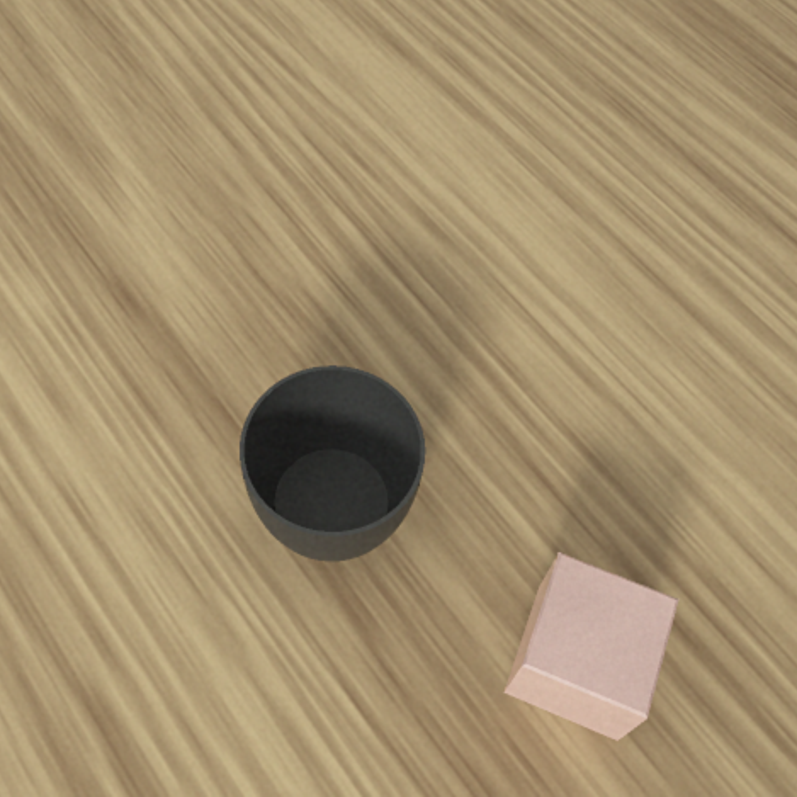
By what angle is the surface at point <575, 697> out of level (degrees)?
89 deg

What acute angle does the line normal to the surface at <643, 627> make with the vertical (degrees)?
0 deg

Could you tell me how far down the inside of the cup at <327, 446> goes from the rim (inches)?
2 in

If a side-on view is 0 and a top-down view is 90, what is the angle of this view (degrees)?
63 deg

